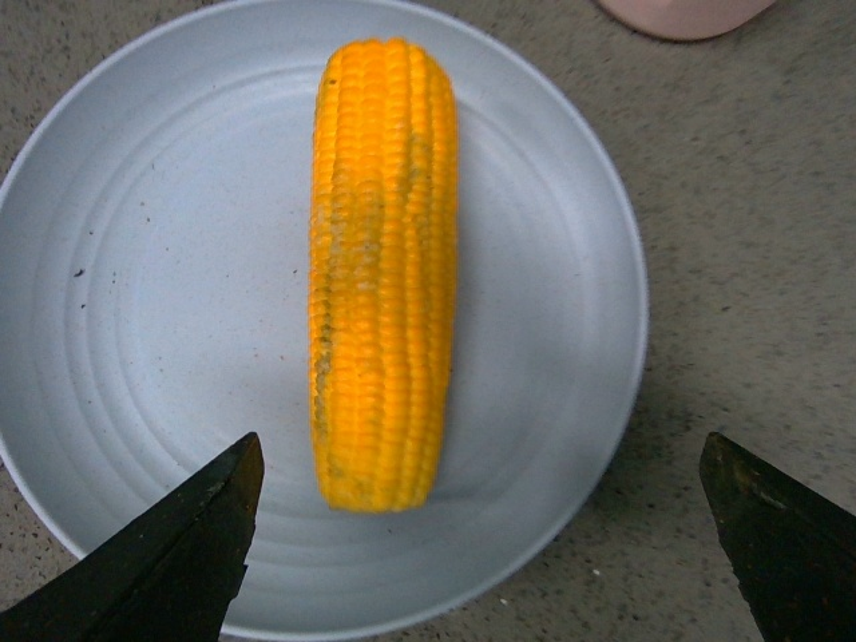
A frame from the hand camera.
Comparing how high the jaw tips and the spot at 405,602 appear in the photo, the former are higher.
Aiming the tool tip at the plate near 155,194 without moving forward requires 0.111 m to the left and 0.013 m up.
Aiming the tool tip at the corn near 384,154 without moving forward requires 0.021 m to the left and 0.036 m up.
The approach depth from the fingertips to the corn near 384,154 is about 0.085 m.
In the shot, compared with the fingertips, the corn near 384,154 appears higher.
